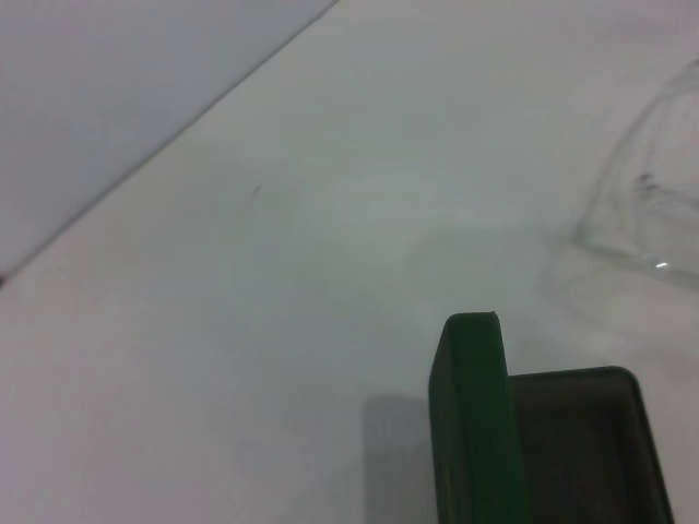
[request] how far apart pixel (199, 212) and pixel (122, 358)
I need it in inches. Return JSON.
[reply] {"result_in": 3.8}
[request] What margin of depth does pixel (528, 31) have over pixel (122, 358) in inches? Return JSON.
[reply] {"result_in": 3.1}
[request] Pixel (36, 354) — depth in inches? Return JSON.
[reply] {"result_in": 14.1}
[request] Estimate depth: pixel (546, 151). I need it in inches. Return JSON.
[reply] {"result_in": 14.8}
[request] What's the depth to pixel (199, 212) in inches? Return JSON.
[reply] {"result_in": 15.5}
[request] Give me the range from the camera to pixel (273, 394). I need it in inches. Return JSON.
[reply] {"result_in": 12.9}
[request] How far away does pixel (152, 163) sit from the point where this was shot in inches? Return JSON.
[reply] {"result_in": 16.5}
